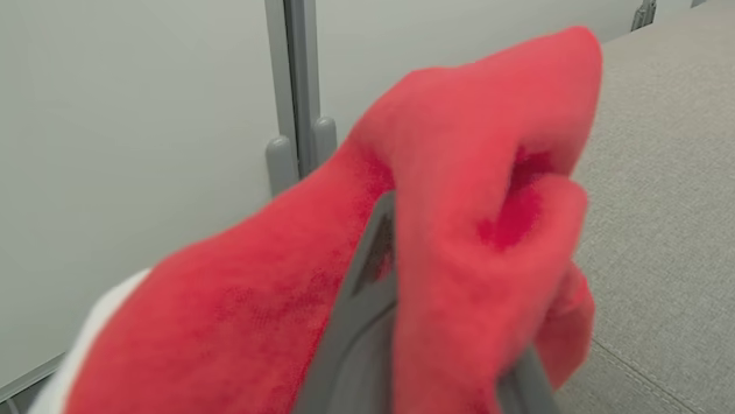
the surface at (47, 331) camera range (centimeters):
69
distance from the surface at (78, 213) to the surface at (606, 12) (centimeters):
114
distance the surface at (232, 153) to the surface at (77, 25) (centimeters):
24
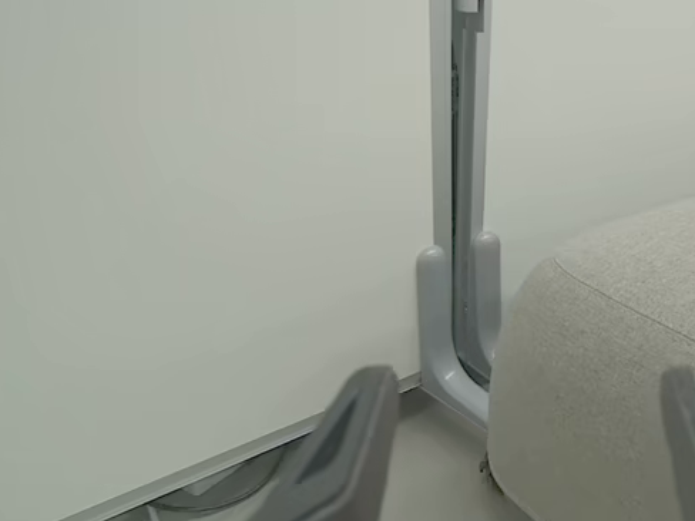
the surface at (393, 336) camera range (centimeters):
80
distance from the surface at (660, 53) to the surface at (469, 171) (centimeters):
32
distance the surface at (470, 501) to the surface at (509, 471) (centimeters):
18
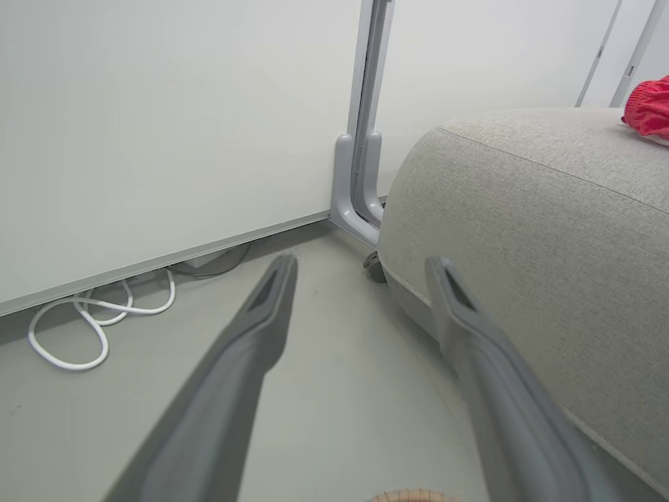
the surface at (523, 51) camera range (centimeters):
83
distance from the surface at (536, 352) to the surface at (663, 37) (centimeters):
126
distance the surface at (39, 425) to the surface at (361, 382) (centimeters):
38
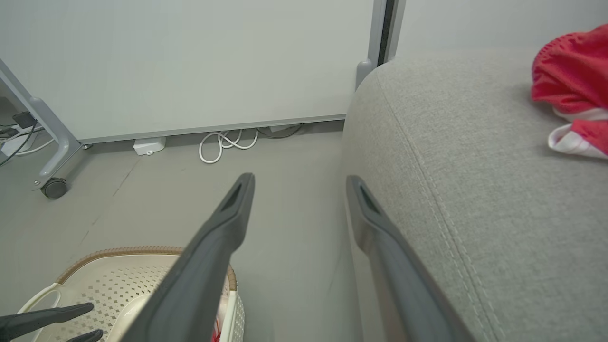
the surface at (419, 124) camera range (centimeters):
23
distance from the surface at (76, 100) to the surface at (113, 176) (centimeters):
24
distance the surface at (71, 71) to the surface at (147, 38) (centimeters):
25
